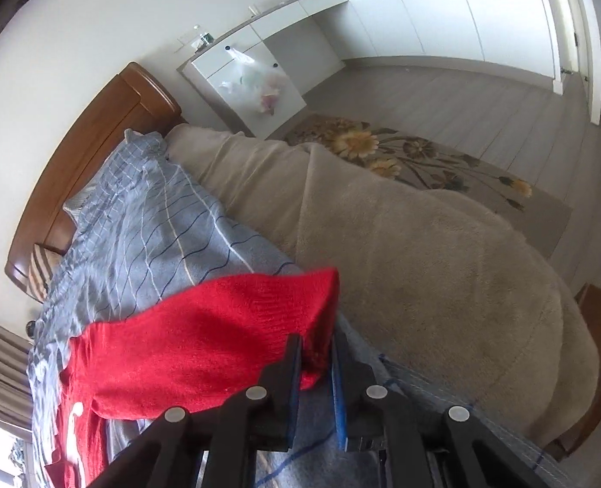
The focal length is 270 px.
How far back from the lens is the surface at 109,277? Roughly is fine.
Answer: 40 centimeters
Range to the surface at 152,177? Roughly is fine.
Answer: 64 centimeters
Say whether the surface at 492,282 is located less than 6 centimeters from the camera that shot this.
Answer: No
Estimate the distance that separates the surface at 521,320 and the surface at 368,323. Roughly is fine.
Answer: 9 centimeters
